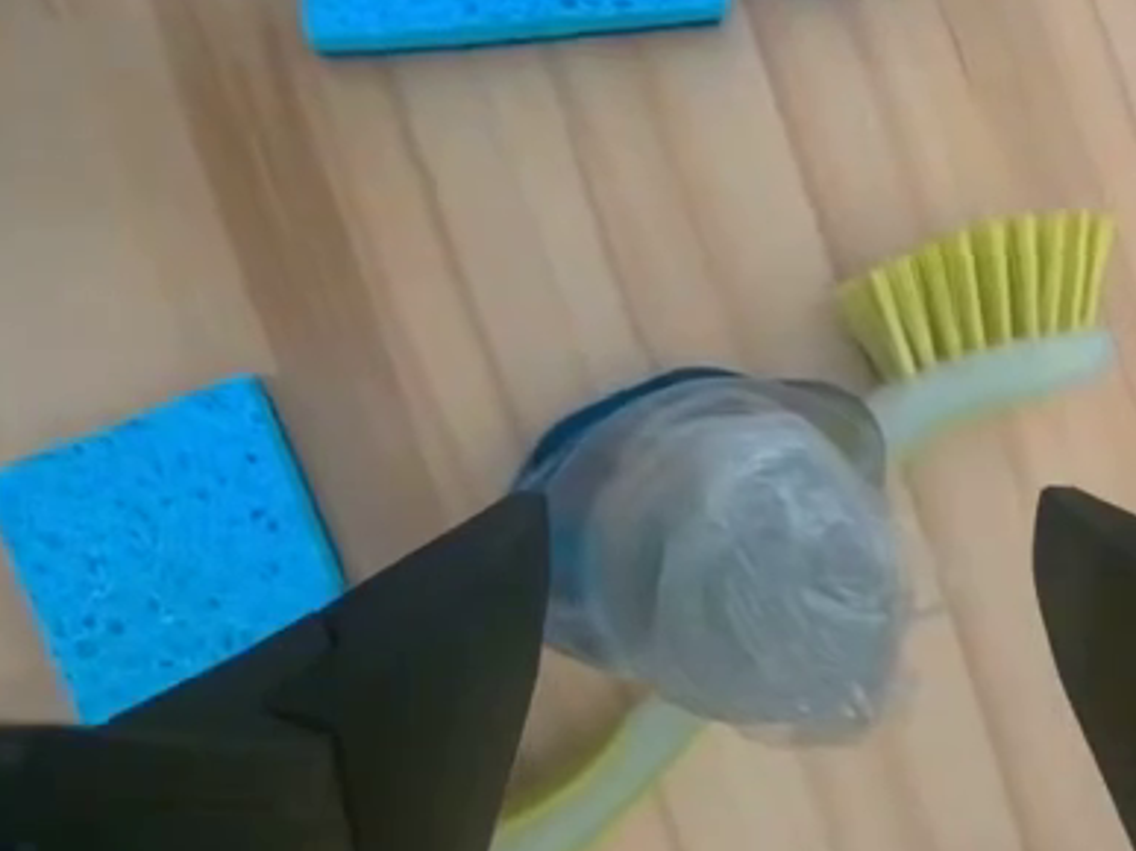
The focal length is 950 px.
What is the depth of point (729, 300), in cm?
25.0
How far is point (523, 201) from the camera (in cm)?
24.4
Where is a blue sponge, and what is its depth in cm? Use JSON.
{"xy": [154, 517], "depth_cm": 21.6}
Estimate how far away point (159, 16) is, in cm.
23.5
